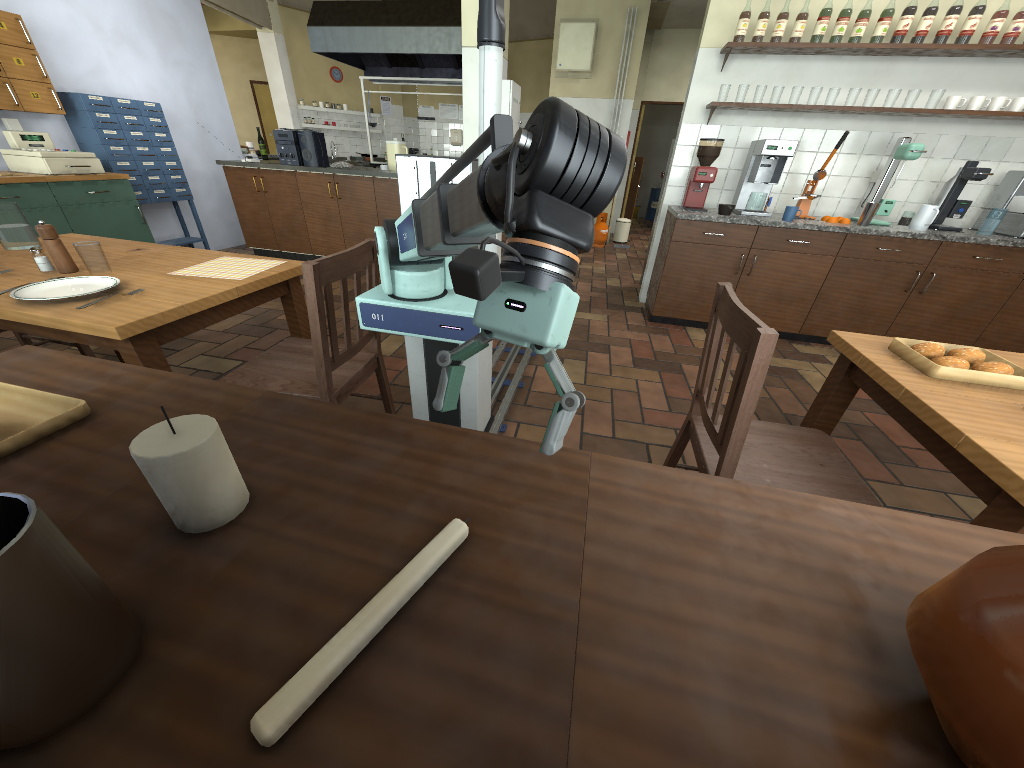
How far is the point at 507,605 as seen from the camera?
12.84 inches

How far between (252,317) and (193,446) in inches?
128.49

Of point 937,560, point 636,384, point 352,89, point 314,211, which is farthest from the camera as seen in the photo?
point 352,89

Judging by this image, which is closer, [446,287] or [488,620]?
[488,620]

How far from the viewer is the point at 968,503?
1.663 m

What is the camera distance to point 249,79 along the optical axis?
858.0cm

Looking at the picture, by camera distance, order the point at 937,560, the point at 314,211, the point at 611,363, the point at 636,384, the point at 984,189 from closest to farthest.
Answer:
the point at 937,560
the point at 636,384
the point at 611,363
the point at 984,189
the point at 314,211

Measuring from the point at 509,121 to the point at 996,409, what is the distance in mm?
1321

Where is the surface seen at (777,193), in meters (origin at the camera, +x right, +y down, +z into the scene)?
(2.203, -1.581, 3.115)

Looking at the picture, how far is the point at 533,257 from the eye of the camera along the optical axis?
0.283 metres

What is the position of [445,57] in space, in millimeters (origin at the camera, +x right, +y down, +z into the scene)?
(-1027, -5042, 5797)

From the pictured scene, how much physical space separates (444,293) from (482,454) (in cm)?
65.4

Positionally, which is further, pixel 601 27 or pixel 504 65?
pixel 601 27

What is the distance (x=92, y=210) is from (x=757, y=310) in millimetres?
5452

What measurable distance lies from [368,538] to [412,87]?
11.474 m

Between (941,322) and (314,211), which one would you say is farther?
(314,211)

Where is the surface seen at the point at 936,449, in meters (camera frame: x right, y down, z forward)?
(1.047, 0.161, 0.925)

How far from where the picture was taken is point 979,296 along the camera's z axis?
2666mm

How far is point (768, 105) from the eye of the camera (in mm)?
2699

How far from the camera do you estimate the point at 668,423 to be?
2060mm

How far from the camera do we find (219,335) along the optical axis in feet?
8.825

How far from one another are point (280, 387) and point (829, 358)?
3.628 meters

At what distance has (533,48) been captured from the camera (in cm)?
816.6
